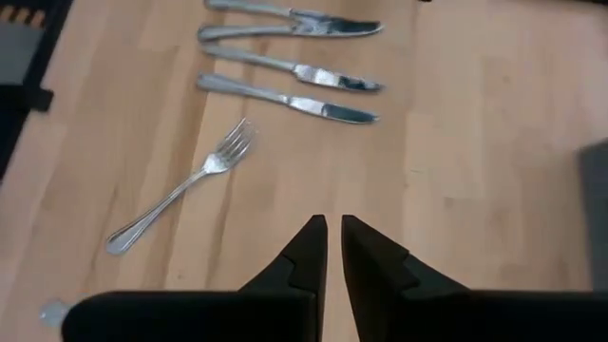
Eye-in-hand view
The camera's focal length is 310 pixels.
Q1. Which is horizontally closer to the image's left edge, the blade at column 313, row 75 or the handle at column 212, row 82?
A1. the handle

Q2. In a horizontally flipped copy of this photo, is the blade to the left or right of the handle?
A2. left

